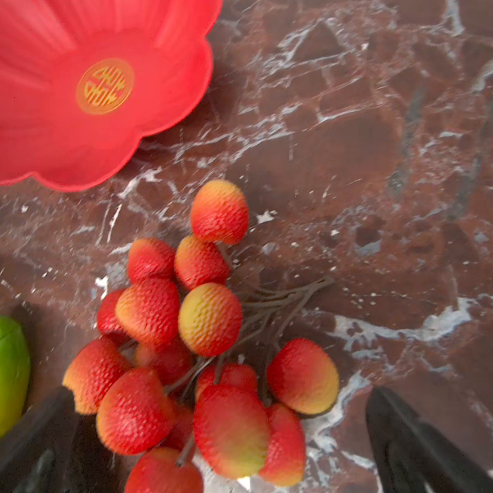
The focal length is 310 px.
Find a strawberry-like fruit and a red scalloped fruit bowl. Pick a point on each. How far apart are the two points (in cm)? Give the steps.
Strawberry-like fruit: pixel (221, 212), depth ≈ 18.2 cm
Red scalloped fruit bowl: pixel (80, 70), depth ≈ 30.9 cm
Gap across the image ≈ 19.9 cm
Depth gap = 30.9 - 18.2 = 12.7 cm
Distance = sqrt(gap across the image^2 + depth gap^2) = sqrt(19.9^2 + 12.7^2) = 23.6 cm
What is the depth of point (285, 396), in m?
0.174
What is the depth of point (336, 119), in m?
0.248
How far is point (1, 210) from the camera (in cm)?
28.5
